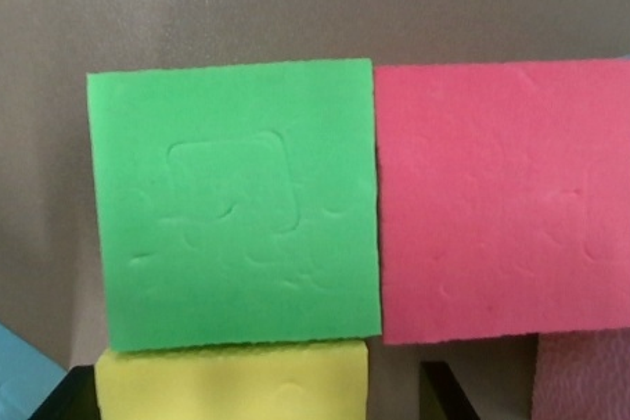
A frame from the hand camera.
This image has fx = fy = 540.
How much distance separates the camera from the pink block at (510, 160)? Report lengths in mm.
117 millimetres
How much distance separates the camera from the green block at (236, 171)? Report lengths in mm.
114 millimetres
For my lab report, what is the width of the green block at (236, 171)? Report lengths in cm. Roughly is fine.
6 centimetres
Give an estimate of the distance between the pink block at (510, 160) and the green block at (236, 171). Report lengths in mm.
60 millimetres
